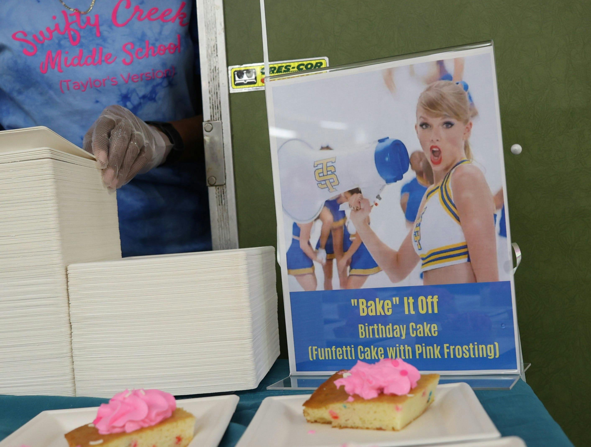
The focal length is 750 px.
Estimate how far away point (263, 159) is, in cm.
88.4
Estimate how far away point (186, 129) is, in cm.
95.8
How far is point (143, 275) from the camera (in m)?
0.639
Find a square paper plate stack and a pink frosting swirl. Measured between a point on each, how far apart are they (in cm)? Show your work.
Square paper plate stack: pixel (174, 322), depth ≈ 64.1 cm
Pink frosting swirl: pixel (379, 378), depth ≈ 53.2 cm
Difference in the image plane ≈ 16.6 cm
Depth difference = 64.1 - 53.2 = 10.9 cm
Total distance = √(difference in the image plane² + depth difference²) = √(16.6² + 10.9²) = 19.9 cm
